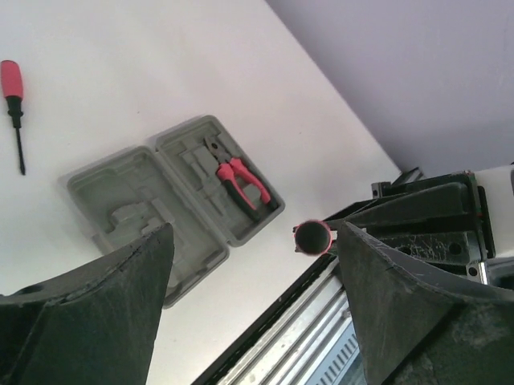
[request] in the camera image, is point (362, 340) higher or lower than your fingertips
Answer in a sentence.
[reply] In the camera image, point (362, 340) appears lower than the fingertips.
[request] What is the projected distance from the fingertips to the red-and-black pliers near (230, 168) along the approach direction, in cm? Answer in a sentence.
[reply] In the pointing direction, the distance still to close between the jaws and the red-and-black pliers near (230, 168) is 26.7 cm.
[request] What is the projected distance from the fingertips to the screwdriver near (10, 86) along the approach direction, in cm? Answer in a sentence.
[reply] In the pointing direction, the distance still to close between the jaws and the screwdriver near (10, 86) is 28.2 cm.
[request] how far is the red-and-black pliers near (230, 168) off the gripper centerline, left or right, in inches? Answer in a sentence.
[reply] To be in line with the red-and-black pliers near (230, 168), the fingertips should slide 1.6 in to the left.
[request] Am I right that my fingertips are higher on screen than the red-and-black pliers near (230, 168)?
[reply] No.
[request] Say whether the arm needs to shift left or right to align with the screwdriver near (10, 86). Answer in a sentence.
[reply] To grasp the screwdriver near (10, 86), the jaws have to slide left.
